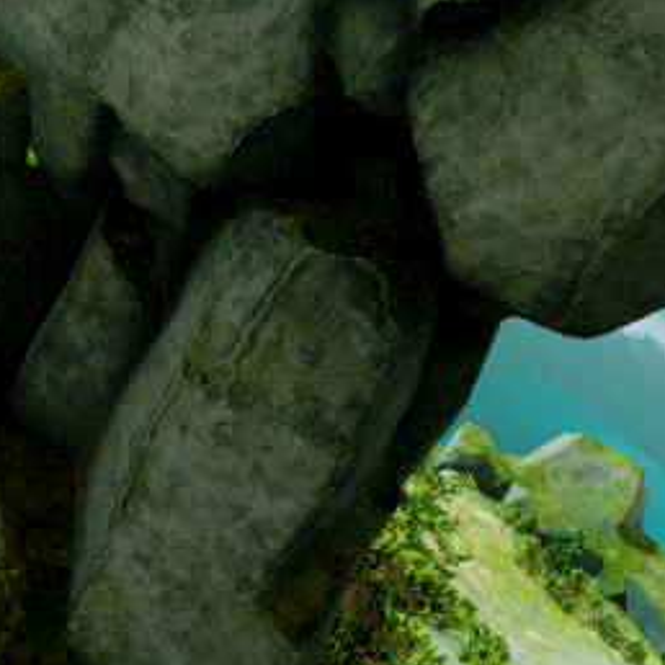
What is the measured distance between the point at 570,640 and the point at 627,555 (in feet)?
15.0

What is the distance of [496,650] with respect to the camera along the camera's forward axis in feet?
54.9

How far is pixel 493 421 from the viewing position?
52.1 metres

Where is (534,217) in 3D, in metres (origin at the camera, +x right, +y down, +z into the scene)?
(1.39, -0.87, 6.29)

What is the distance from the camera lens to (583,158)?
19.6 ft

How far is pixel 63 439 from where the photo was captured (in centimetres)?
974

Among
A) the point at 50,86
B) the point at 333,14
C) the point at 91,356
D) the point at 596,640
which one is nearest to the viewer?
the point at 333,14

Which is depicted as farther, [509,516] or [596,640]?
[509,516]

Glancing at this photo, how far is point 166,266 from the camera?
9092 millimetres

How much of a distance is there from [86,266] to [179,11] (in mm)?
3521

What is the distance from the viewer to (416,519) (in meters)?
18.7

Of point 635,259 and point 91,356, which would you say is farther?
point 91,356

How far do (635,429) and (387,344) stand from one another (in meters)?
66.9

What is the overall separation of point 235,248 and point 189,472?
2162mm

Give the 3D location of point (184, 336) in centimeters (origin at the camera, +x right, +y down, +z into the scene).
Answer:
(-149, 2, 825)

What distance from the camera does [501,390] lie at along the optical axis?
54.8m

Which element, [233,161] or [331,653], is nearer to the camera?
[233,161]

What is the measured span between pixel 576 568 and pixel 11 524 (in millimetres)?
17951

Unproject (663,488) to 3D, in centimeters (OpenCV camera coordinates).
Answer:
(1696, 750, 5225)

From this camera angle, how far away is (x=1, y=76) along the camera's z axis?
8571 millimetres

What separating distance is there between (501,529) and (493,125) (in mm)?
18604

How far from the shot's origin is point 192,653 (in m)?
8.77

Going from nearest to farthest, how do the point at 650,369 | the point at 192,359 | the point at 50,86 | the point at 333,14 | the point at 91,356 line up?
the point at 333,14 < the point at 192,359 < the point at 50,86 < the point at 91,356 < the point at 650,369
